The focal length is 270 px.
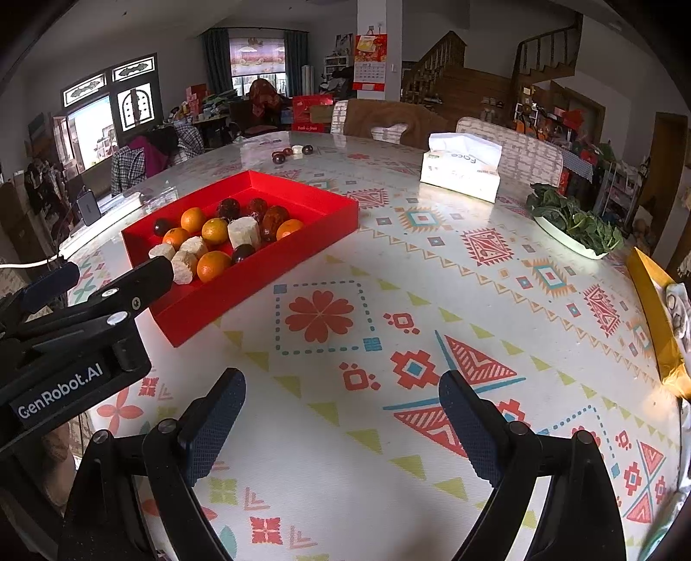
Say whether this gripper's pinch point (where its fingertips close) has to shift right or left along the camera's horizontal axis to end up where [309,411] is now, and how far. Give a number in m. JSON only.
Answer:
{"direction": "left", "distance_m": 0.021}

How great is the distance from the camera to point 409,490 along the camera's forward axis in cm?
11.5

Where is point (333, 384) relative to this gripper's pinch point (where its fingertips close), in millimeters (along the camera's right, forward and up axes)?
(-6, 36, -19)

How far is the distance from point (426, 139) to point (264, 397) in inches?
37.44

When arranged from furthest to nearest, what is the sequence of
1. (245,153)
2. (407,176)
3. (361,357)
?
(245,153) > (407,176) > (361,357)

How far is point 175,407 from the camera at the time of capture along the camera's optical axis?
0.146 meters

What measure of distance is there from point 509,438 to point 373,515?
9.1cm

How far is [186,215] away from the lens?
0.933 feet

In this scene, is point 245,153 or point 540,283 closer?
point 540,283

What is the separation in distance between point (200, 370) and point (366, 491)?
0.453 ft

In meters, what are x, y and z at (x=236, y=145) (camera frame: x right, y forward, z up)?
(-0.345, 0.723, 0.504)

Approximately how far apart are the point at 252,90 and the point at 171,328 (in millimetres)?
3805

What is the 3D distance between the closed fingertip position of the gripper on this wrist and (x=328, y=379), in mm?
43

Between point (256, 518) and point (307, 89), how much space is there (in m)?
6.913

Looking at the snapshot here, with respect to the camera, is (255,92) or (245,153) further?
(255,92)

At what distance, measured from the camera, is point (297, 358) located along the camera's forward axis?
0.179 m

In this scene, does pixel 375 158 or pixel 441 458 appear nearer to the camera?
pixel 441 458

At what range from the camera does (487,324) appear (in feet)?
0.652

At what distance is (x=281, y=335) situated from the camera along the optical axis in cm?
19.3

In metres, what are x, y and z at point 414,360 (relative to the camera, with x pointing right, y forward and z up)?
(0.051, 0.177, -0.043)

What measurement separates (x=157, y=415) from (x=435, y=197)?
437 mm

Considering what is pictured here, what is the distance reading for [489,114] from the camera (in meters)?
2.301

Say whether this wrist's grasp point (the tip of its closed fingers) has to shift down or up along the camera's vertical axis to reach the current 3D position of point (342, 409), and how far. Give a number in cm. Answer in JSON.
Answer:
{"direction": "down", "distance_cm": 3.2}

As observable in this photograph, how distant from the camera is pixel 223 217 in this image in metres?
0.290

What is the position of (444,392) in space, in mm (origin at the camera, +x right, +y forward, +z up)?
(43, 100, -39)

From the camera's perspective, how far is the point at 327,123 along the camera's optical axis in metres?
2.307

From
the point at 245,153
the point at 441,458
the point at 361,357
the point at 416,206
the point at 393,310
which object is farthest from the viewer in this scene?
the point at 245,153
